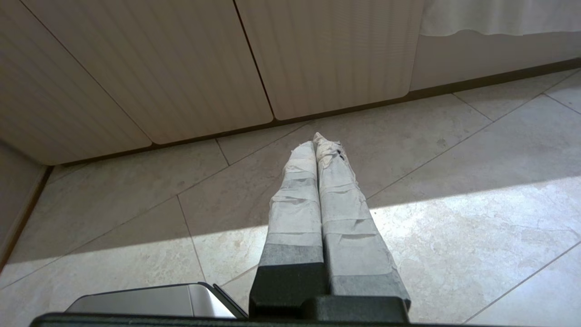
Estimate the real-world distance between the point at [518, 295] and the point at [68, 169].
139.2 centimetres

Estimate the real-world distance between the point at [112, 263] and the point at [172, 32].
64.4 centimetres

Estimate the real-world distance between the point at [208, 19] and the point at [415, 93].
63.2 centimetres

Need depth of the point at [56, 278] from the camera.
82.1 centimetres

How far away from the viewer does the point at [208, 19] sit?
64.6 centimetres

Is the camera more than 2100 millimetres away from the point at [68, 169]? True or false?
false

